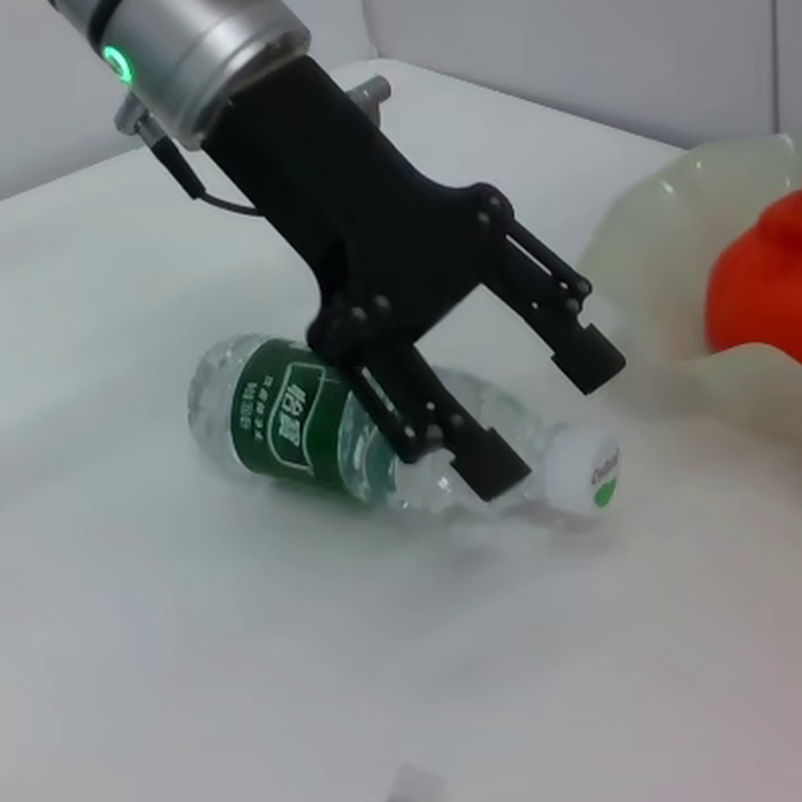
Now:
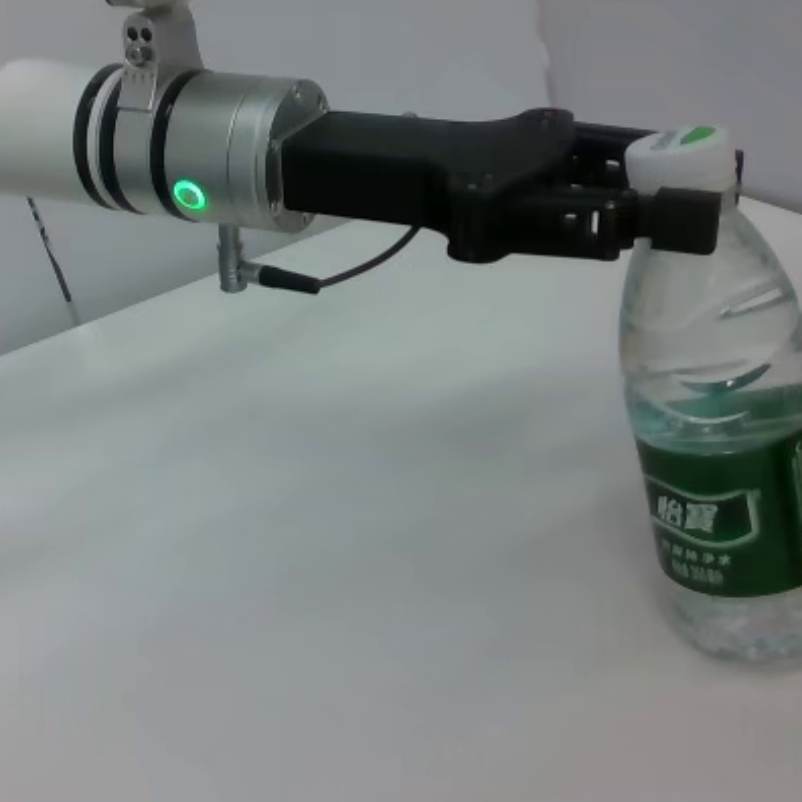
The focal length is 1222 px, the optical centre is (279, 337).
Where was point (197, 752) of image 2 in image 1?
[49, 625]
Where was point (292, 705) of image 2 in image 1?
[138, 577]
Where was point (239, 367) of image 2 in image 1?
[71, 274]
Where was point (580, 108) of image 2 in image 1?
[392, 21]
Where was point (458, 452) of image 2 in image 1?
hidden
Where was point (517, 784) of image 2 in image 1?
[346, 626]
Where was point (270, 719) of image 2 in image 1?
[117, 591]
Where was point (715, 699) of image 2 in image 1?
[517, 542]
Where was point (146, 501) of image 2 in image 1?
out of view
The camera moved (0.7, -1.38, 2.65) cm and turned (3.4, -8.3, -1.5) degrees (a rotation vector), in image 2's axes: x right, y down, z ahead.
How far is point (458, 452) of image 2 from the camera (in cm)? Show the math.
In image 1: hidden, so can't triangulate
Estimated depth ≈ 60.3 cm
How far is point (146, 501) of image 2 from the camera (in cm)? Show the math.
In image 1: out of view, so can't triangulate
Estimated depth ≈ 64.1 cm
